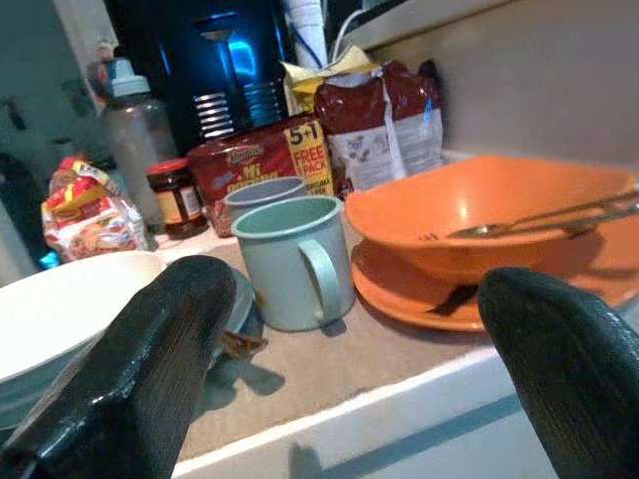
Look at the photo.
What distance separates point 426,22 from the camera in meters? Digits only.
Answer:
0.514
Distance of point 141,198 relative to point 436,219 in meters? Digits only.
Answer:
0.428
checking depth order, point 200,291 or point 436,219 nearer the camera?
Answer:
point 200,291
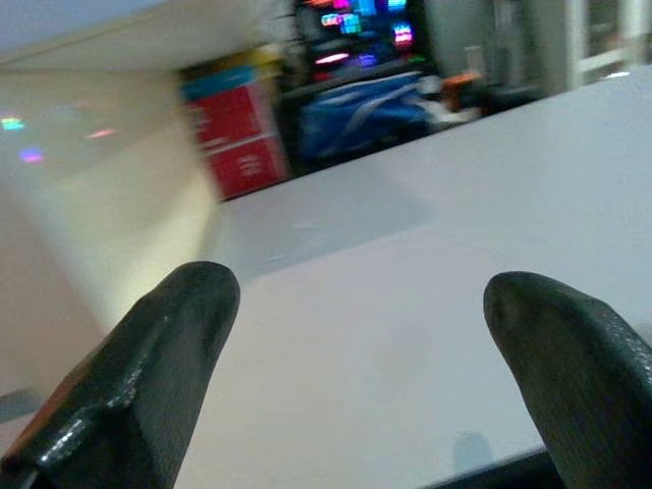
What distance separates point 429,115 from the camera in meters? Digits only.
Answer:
0.896
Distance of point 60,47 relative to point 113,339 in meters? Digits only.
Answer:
0.312
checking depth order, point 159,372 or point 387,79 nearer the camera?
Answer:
point 159,372
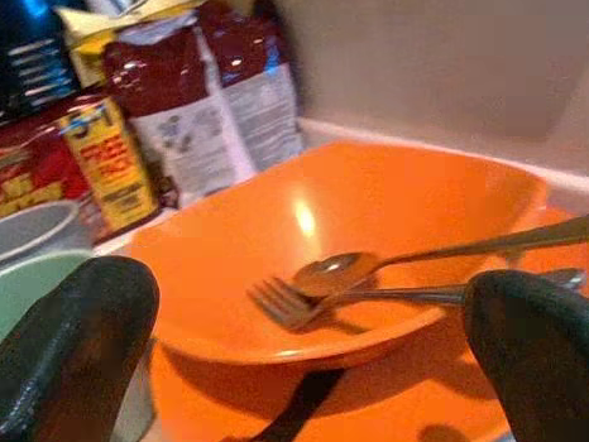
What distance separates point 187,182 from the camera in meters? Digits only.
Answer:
0.477
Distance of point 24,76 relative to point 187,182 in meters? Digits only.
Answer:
0.267
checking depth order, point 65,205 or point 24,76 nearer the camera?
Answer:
point 65,205
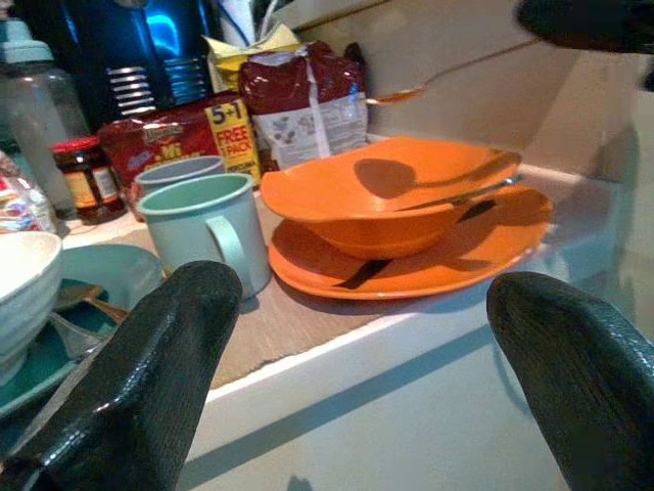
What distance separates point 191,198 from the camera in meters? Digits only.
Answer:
0.324
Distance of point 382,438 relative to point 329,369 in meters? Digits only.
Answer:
0.108
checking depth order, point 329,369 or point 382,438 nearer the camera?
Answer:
point 329,369
